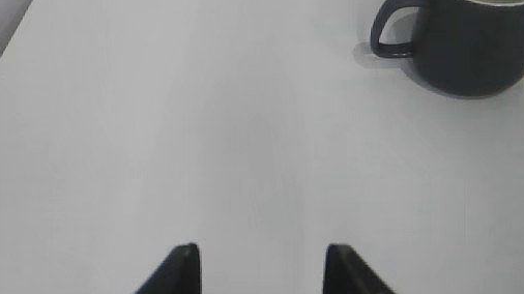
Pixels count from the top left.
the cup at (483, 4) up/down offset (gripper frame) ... up 3.8 centimeters
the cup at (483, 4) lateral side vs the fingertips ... right
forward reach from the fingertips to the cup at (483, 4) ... 24.6 centimeters
